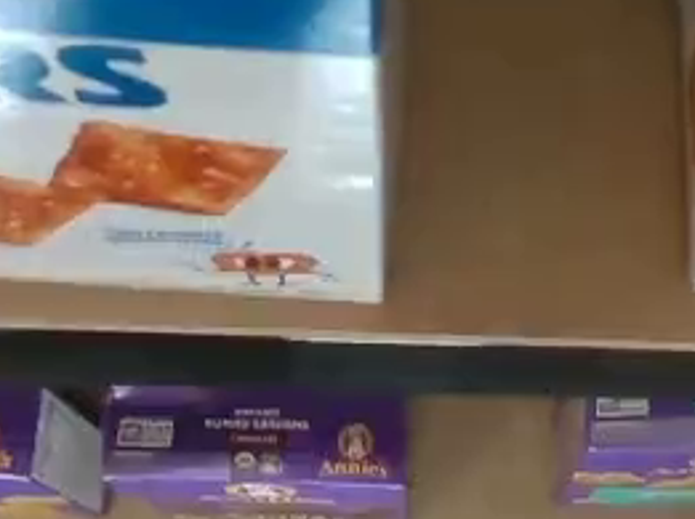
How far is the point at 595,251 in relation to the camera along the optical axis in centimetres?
30.6

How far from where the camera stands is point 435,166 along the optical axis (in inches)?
12.22

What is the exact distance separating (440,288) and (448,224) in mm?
13

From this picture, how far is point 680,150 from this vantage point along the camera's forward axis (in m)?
0.310

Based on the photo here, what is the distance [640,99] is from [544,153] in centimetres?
2.3

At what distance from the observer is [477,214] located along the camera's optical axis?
30.8 cm

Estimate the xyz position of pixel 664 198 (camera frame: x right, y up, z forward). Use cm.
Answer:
(6.2, 1.2, 30.8)

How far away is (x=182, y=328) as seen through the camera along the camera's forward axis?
30.8cm

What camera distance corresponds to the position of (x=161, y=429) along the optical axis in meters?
0.757

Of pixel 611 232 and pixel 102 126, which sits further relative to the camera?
pixel 611 232

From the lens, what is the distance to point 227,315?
306mm

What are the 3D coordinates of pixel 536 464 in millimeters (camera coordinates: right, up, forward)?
(112, -121, 947)

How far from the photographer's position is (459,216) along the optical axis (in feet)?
1.010

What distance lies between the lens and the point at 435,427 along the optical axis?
3.129 feet

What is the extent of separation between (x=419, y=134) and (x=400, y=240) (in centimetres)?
2.2

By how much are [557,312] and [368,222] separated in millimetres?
69

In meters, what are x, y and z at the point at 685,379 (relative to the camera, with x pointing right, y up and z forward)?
(0.070, -0.025, 0.330)

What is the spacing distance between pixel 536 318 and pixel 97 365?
9.9cm

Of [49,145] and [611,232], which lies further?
[611,232]

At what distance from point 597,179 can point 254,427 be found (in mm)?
464
